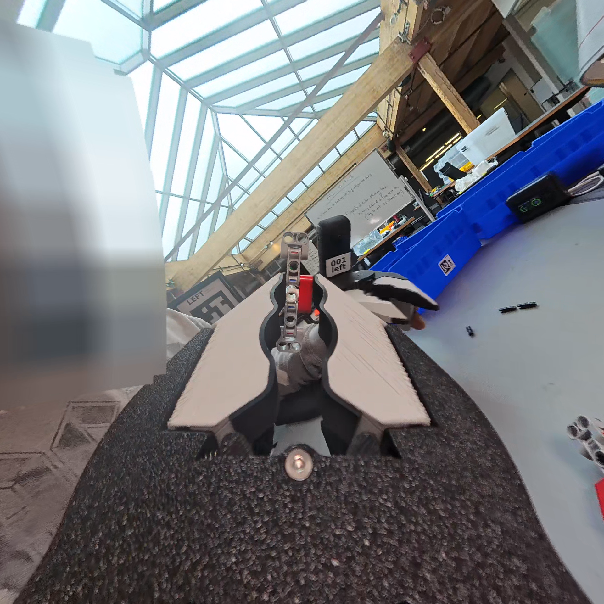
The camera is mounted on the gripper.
(1) If you stretched a string from the single pin located at (470,330) straight to the point at (340,231), how long would it be?
(A) 64 millimetres
(B) 93 millimetres
(C) 136 millimetres
(D) 199 millimetres
Solution: D
(2) Is the single pin located at (470,330) more in the foreground than the point at (203,420)?
(A) Yes
(B) No
Solution: B
(3) What's the length of the vector from the point at (332,440) to the point at (203,420)?
(A) 477 millimetres
(B) 88 millimetres
(C) 271 millimetres
(D) 154 millimetres
Solution: C
(4) How far do you reckon the point at (320,549) is from the point at (41,518)?
(A) 150 millimetres
(B) 285 millimetres
Solution: B
(5) How far does the point at (320,549) lie from the point of view of this shot?
(A) 4 millimetres
(B) 19 millimetres
(C) 9 millimetres
(D) 41 millimetres
Solution: D
(6) how about the point at (340,231), is it farther than 100 millimetres from the camera
(A) No
(B) Yes
Solution: B
(7) How do the point at (263,327) and the point at (41,518) compare, which is closer to the camera?
(A) the point at (263,327)
(B) the point at (41,518)
Solution: A
